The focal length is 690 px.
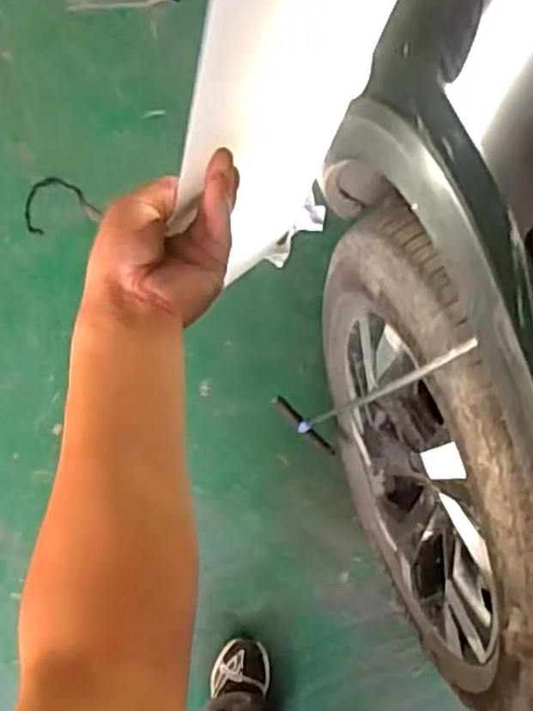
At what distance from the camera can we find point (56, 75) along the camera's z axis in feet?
4.955

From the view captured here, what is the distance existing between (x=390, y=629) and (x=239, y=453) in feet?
1.505

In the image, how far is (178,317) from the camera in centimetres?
46.4

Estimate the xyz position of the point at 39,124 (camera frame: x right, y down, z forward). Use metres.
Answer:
(-0.463, -0.447, 1.479)

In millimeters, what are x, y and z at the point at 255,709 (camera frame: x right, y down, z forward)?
(-11, 619, 1121)

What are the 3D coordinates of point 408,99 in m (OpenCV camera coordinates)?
(0.104, -0.188, 0.635)

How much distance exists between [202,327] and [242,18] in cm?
101.8

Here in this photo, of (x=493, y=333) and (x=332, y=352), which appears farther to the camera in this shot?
(x=332, y=352)

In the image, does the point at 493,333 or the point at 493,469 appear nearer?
the point at 493,333

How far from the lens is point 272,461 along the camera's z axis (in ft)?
4.561

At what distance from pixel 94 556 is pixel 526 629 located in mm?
538

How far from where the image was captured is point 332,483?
1.384 m

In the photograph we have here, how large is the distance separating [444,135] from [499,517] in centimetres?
35.2

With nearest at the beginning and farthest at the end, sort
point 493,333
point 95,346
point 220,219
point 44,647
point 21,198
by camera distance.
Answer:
point 44,647
point 95,346
point 220,219
point 493,333
point 21,198

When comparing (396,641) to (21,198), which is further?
(21,198)

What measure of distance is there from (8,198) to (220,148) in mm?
1125

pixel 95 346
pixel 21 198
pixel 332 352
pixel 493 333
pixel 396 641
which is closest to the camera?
pixel 95 346

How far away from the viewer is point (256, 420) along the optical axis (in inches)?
55.04

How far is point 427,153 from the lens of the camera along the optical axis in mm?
627

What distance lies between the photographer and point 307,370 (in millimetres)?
1399

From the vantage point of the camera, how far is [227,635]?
131.9 centimetres

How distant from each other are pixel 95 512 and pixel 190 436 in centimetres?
101.5

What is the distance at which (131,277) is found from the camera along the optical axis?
0.460m
